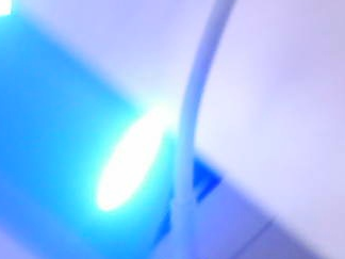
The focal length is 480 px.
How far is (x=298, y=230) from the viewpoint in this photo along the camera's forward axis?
160mm

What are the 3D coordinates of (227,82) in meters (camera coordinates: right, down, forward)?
(0.016, -0.014, 0.143)

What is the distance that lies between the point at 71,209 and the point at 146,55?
86 mm

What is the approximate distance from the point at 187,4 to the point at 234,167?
0.054 metres

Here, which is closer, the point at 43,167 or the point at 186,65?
the point at 186,65

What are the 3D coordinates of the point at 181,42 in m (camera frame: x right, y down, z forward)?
(0.002, -0.025, 0.140)

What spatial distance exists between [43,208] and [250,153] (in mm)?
97

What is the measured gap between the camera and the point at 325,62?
0.434ft

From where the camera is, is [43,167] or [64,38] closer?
[64,38]

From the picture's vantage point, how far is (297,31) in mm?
130

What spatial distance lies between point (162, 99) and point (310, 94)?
1.77 inches

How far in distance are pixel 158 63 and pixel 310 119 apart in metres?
0.048

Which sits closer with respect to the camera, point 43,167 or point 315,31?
point 315,31

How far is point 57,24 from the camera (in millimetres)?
147

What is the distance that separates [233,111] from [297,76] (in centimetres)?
2.2

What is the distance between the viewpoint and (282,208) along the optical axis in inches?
6.21

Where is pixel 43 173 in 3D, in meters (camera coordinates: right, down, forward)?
(-0.050, 0.017, 0.199)

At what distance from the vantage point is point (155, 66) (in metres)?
0.146

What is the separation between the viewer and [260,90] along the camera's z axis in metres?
0.141

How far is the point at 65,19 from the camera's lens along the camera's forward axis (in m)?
0.146

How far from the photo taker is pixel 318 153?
0.479 ft
